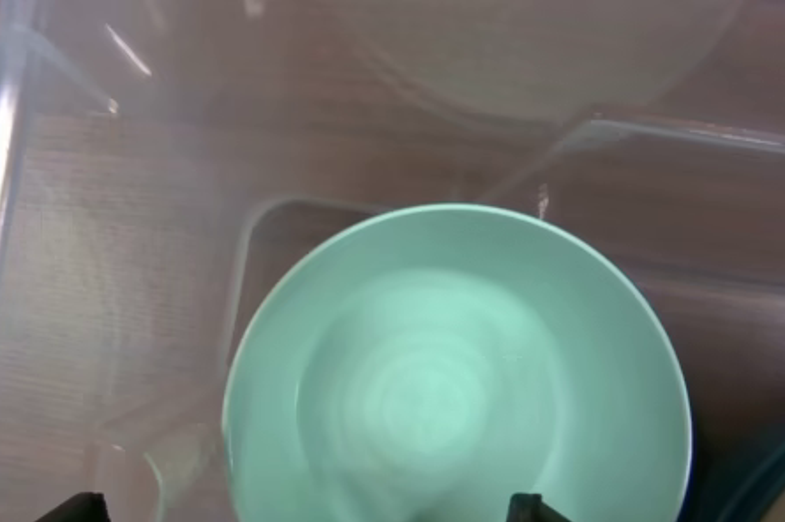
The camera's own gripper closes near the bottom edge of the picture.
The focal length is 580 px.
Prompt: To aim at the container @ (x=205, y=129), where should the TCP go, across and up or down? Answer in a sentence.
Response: Slide 0.039 m left and 0.041 m up.

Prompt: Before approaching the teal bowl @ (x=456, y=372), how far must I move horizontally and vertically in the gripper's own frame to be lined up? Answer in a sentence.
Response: You'd move 0.048 m right and 0.025 m down.

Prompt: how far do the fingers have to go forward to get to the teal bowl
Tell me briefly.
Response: Approx. 0.088 m.

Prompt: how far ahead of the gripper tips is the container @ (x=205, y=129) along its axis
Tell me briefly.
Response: 0.157 m forward.

